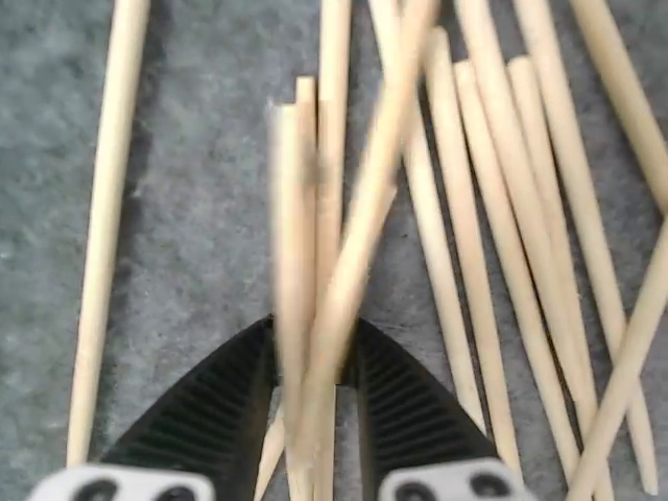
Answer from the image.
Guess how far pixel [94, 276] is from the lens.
0.13 meters
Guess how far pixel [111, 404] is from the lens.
0.15 meters
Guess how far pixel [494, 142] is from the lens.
0.12 meters
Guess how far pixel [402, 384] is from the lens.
0.10 meters
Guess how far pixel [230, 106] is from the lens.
0.12 meters
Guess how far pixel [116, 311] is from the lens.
0.14 meters
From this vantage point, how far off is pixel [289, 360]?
0.13 meters
